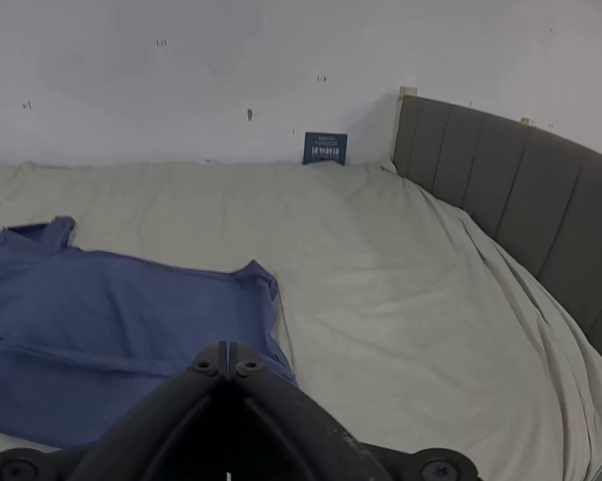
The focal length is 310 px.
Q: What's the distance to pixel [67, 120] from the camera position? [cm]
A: Roughly 91 cm.
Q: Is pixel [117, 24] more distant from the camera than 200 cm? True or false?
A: False.
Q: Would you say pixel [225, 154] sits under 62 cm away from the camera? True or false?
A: False.
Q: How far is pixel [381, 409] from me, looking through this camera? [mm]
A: Roughly 325 mm.
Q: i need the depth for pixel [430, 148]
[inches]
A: Roughly 36 in.
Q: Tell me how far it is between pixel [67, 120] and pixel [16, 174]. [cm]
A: Roughly 31 cm.
